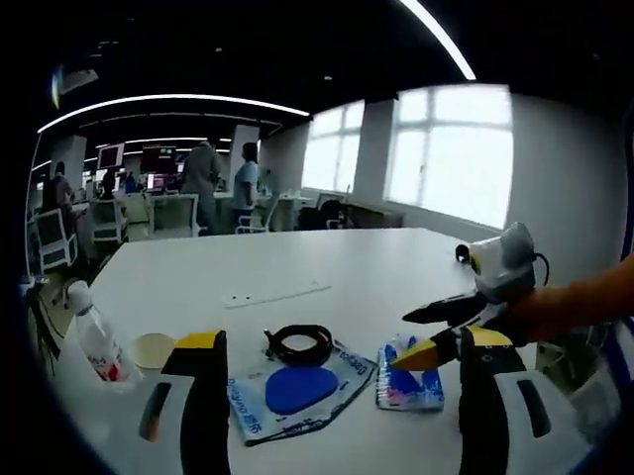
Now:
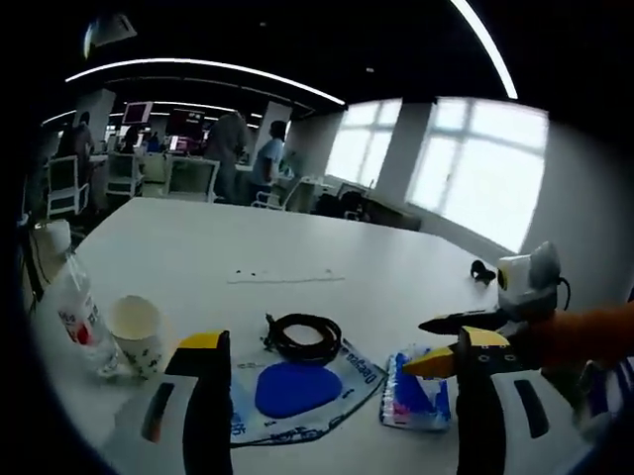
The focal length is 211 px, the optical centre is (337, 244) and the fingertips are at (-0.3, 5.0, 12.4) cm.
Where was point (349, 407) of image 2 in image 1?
[346, 396]
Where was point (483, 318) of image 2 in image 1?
[463, 303]
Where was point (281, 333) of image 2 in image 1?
[279, 344]
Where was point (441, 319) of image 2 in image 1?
[422, 308]
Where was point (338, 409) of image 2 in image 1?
[337, 399]
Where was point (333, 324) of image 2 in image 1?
[324, 329]
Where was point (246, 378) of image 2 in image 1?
[255, 385]
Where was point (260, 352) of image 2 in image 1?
[264, 362]
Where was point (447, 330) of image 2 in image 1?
[428, 318]
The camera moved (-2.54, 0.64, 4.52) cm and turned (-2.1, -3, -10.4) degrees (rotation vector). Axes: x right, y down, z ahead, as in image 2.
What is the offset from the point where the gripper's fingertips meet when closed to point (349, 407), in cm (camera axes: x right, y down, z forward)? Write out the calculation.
In image 1: (346, 396)
Lens distortion: too large to triangulate
Estimated depth ~ 19.5 cm
Right of the camera ~ 1.4 cm
Down from the camera ~ 19.4 cm
From the fingertips = (right, down, depth) - fingertips = (1.4, 19.4, 19.5) - (-0.3, 5.0, 12.4) = (1.7, 14.4, 7.1) cm
Would closing now pinch that exact spot? no
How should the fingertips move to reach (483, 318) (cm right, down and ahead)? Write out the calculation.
In image 1: (463, 303)
Lens distortion: too large to triangulate
Estimated depth ~ 21.1 cm
Right of the camera ~ 18.9 cm
Down from the camera ~ 9.5 cm
From the fingertips = (right, down, depth) - fingertips = (18.9, 9.5, 21.1) - (-0.3, 5.0, 12.4) = (19.2, 4.5, 8.7) cm
Would closing now pinch that exact spot? no
